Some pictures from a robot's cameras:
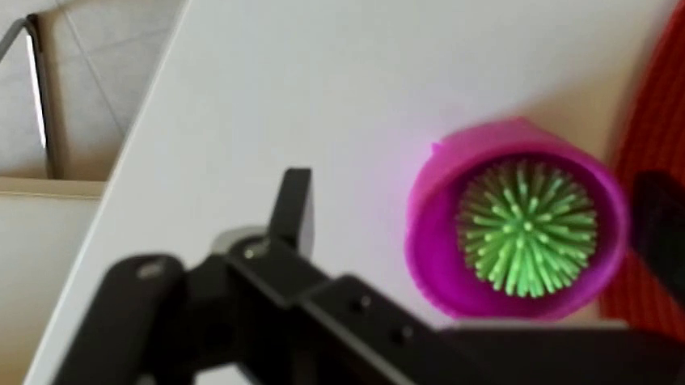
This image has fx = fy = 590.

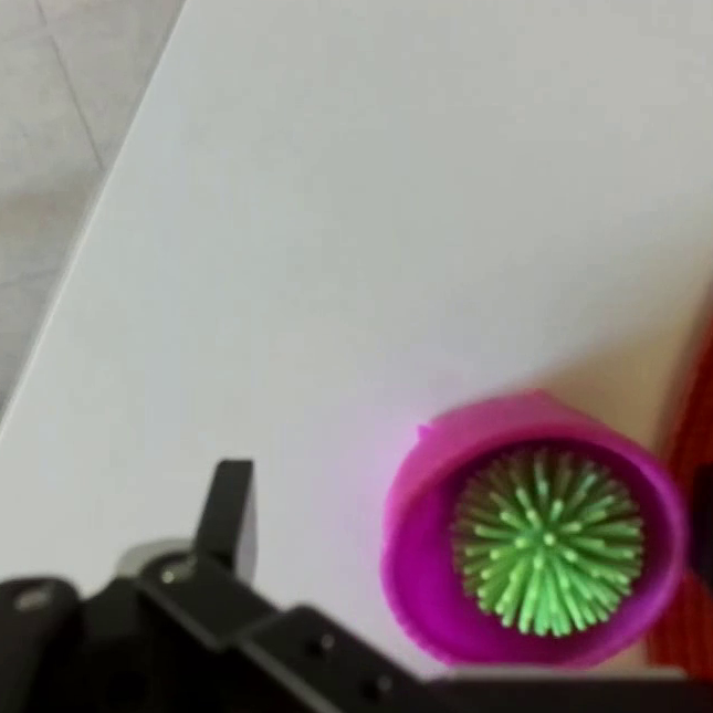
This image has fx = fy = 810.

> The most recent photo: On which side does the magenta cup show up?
right
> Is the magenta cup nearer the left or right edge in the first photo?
right
